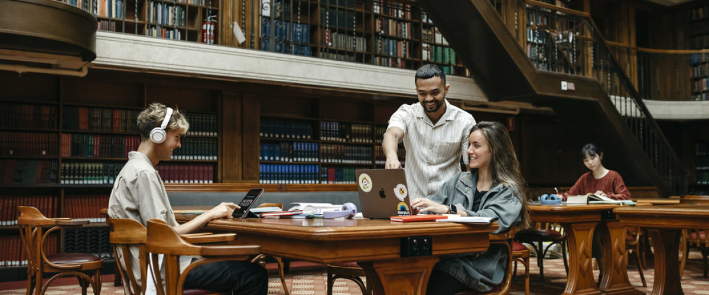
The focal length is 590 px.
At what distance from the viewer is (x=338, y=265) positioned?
3.17 metres

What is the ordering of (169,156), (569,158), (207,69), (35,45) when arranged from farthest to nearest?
(569,158) > (207,69) > (35,45) > (169,156)

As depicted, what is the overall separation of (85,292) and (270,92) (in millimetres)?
3832

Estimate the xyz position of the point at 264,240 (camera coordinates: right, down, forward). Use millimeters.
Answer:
(-330, 341, 2158)

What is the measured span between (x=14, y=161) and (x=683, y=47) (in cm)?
1108

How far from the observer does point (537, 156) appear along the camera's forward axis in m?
9.87

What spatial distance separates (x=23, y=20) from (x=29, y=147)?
6.41 ft

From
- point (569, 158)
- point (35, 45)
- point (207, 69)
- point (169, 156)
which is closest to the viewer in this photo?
point (169, 156)

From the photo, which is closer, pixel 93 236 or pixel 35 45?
pixel 35 45

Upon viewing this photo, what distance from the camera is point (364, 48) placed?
26.1ft

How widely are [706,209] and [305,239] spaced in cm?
256

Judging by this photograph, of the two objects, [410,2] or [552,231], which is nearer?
[552,231]

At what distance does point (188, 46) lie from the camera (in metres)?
5.95

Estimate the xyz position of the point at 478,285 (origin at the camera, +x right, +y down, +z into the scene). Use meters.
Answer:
(0.49, 0.54, 2.31)

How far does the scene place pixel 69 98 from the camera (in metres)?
6.39

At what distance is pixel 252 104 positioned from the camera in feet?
23.5

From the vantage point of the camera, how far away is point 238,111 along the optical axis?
707cm

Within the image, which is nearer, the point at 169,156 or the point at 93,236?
the point at 169,156

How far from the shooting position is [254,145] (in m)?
7.14

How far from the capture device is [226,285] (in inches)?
89.7

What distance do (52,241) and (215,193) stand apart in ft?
5.83

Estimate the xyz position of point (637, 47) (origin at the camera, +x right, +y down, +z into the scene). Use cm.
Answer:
(496, -175, 1032)

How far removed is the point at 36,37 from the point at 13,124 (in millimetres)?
1800
